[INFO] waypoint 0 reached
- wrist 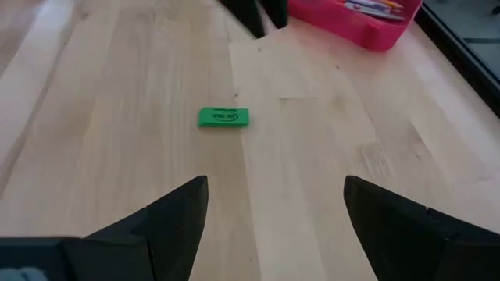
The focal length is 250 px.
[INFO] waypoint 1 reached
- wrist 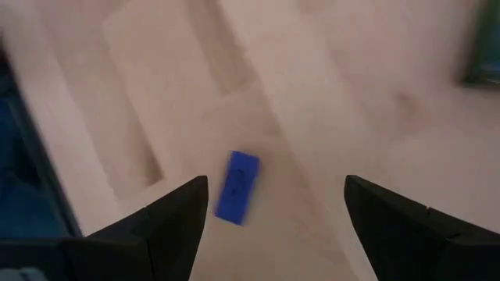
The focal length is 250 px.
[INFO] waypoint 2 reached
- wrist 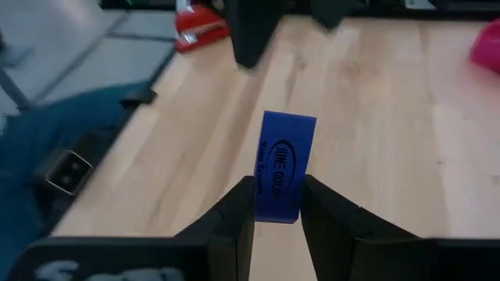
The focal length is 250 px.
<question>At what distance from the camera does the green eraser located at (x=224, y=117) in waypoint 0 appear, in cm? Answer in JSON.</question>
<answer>{"answer_cm": 24.3}</answer>
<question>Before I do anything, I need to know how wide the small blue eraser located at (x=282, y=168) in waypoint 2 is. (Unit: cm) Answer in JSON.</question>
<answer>{"answer_cm": 2.0}</answer>
